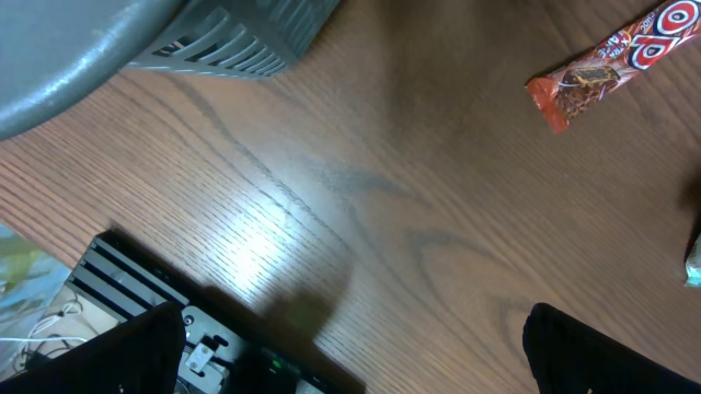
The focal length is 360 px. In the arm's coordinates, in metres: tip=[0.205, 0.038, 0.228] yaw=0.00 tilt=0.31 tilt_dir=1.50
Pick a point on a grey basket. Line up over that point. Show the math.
Grey basket: at (234, 38)
Spot straight below the gripper: (347, 196)
Error right in the image ≈ -0.046 m
Error up in the image ≈ 0.090 m
Image right, in the arm's axes = (cos(yaw), sin(yaw)) = (cos(0.00), sin(0.00)) = (1.000, 0.000)
Image up, in the arm's axes = (-sin(yaw), cos(yaw)) = (0.000, 1.000)
Move = error right × image right + error up × image up = -0.046 × (1.000, 0.000) + 0.090 × (0.000, 1.000) = (-0.046, 0.090) m
Target = tip + move = (0.205, 0.038) + (-0.046, 0.090) = (0.159, 0.128) m
Length of the move = √((-0.046)² + 0.090²) = 0.101 m
Lined up before the move (within 0.02 m)? 0.101 ≥ 0.02, so no
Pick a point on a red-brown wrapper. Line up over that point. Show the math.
Red-brown wrapper: at (575, 87)
Spot straight below the gripper: (347, 196)
Error right in the image ≈ 0.196 m
Error up in the image ≈ 0.100 m
Image right, in the arm's axes = (cos(yaw), sin(yaw)) = (cos(0.00), sin(0.00)) = (1.000, 0.000)
Image up, in the arm's axes = (-sin(yaw), cos(yaw)) = (0.000, 1.000)
Move = error right × image right + error up × image up = 0.196 × (1.000, 0.000) + 0.100 × (0.000, 1.000) = (0.196, 0.100) m
Target = tip + move = (0.205, 0.038) + (0.196, 0.100) = (0.401, 0.138) m
Length of the move = √(0.196² + 0.100²) = 0.220 m
Lined up before the move (within 0.02 m)? 0.220 ≥ 0.02, so no
